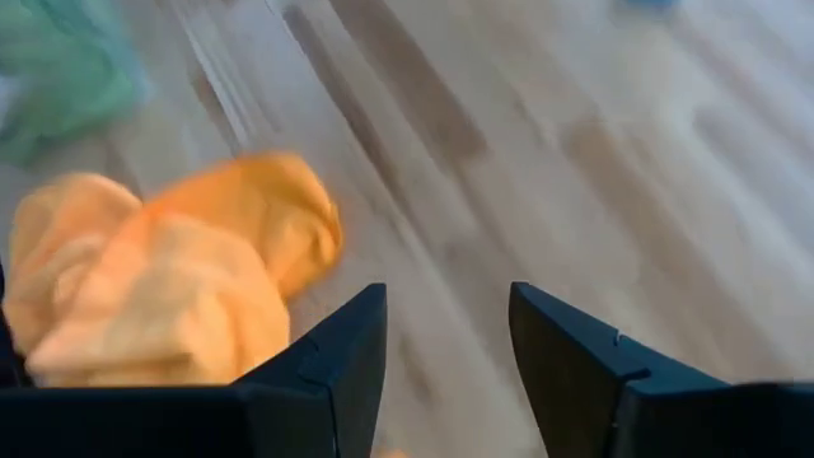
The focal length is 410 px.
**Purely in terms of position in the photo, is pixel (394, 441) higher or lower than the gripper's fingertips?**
Lower

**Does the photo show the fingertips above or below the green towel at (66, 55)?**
Below

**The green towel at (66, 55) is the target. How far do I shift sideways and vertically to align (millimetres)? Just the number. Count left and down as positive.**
(286, -71)

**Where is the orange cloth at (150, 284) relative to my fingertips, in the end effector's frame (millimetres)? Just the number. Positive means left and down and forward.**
(195, 80, 157)

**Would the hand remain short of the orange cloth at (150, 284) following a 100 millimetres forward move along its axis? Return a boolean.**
True

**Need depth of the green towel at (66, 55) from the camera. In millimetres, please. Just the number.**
322

